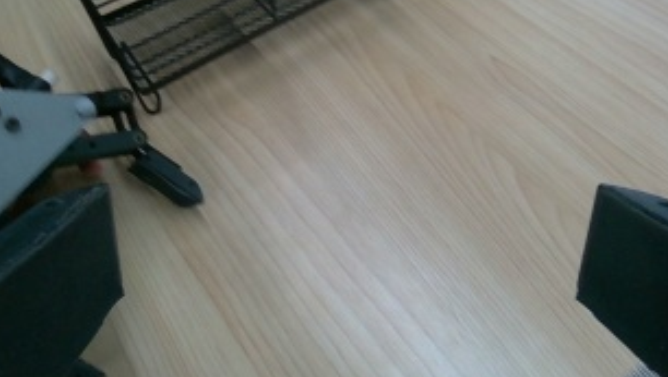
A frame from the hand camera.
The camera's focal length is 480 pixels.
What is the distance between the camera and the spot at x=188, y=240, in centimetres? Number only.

25.8

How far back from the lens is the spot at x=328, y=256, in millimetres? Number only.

252

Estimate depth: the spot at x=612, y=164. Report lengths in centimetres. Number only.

27.6

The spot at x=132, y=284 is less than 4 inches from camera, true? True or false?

false

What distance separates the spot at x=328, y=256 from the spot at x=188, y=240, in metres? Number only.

0.077

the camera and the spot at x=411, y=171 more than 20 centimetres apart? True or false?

true

